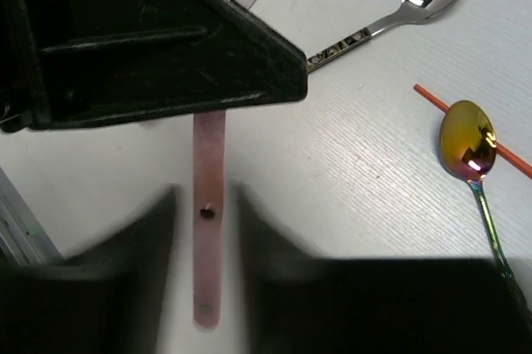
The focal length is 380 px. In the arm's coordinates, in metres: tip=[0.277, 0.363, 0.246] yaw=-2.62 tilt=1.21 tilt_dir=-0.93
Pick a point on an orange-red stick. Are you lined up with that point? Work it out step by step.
Orange-red stick: at (509, 156)
Spot straight below the gripper: (206, 191)
Offset right in the image ≈ 0.184 m
Offset up in the image ≈ 0.061 m
Image right, in the arm's axes = (cos(yaw), sin(yaw)) = (cos(-2.62), sin(-2.62)) = (-0.867, -0.498)
Image up, in the arm's axes = (-sin(yaw), cos(yaw)) = (0.498, -0.867)
Move = offset right * image right + offset up * image up = 0.184 * (-0.867, -0.498) + 0.061 * (0.498, -0.867) = (-0.129, -0.145) m
Target = tip + move = (0.277, 0.363) + (-0.129, -0.145) = (0.148, 0.218) m
Distance to move = sqrt((-0.129)^2 + (-0.145)^2) = 0.194 m
Lined up (within 0.02 m)? 0.194 >= 0.02, so no
